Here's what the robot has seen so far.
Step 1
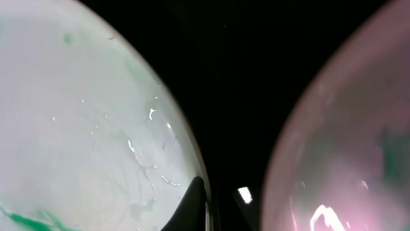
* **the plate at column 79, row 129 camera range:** 11.8 cm
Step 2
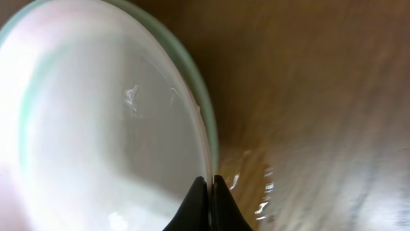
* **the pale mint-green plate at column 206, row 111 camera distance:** 14.1 cm
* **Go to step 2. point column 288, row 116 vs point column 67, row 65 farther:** Point column 67, row 65
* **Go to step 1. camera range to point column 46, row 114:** 12.0 cm
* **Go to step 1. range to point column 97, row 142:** 11.8 cm
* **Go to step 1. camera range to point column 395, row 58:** 7.0 cm
